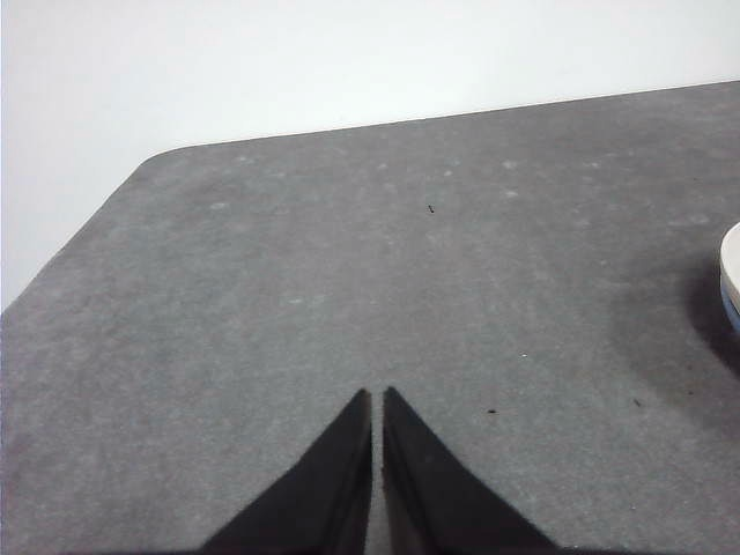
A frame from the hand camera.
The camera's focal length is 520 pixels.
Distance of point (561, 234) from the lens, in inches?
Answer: Point (561, 234) sits about 16.4 inches away.
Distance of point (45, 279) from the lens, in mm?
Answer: It's about 445 millimeters away.
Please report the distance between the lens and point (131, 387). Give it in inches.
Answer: About 12.4 inches from the camera.
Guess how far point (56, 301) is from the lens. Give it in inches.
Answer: 16.2 inches from the camera.
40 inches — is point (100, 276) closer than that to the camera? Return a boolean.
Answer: true
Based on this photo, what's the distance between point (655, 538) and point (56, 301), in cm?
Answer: roughly 42.2 centimeters
